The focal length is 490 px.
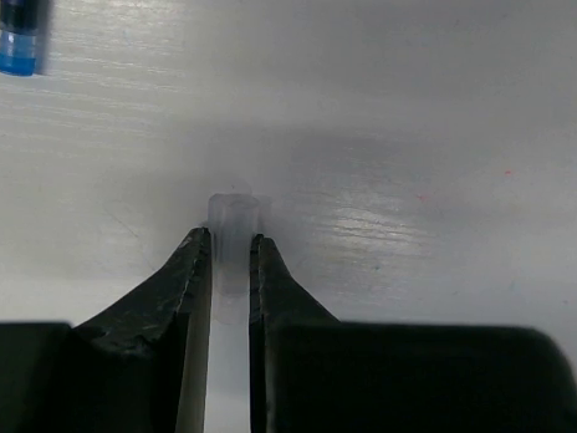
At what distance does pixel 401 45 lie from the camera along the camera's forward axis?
134 mm

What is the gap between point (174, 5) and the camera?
12.3 centimetres

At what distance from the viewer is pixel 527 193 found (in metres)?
0.16

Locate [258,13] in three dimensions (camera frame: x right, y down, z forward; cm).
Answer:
(-0.8, -5.4, 12.6)

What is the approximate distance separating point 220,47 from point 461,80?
6.8cm

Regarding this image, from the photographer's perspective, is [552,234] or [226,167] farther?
[552,234]

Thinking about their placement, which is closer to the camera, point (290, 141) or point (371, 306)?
point (290, 141)

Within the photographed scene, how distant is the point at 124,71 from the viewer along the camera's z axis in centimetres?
12.8

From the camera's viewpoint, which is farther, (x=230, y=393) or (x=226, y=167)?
(x=230, y=393)

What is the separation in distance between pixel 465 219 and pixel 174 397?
4.43 inches

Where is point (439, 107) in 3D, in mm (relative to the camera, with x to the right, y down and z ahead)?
(43, -31, 142)

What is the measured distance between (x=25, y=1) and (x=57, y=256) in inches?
2.93

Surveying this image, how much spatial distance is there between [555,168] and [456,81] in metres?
0.04

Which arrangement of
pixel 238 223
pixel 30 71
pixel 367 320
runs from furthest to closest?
pixel 367 320 > pixel 238 223 > pixel 30 71

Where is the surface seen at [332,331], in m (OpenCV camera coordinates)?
(0.003, 0.008, 0.035)

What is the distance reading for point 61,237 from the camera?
145mm

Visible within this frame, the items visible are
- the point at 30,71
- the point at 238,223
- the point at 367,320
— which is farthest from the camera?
the point at 367,320

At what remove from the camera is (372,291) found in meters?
0.17

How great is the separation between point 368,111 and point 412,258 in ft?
0.17

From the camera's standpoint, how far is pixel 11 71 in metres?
0.12

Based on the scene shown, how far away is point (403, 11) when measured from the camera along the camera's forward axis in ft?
0.43

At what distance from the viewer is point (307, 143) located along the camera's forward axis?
0.466 ft
